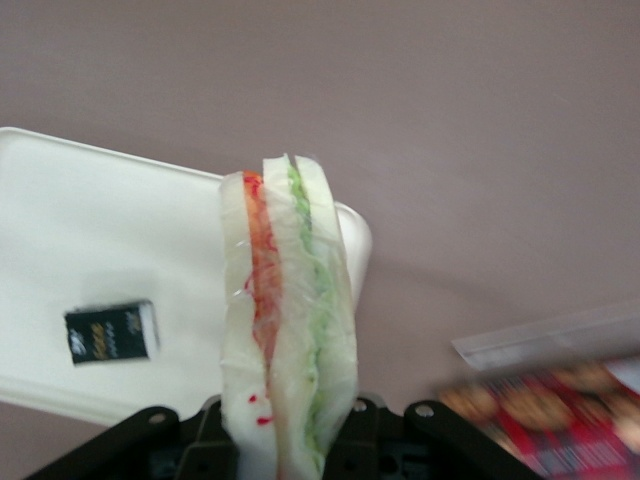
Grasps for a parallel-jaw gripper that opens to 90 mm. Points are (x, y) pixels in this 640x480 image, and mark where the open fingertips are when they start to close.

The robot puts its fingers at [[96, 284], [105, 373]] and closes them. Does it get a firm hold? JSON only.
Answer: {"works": true}

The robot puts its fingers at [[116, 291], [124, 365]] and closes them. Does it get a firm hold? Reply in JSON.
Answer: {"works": true}

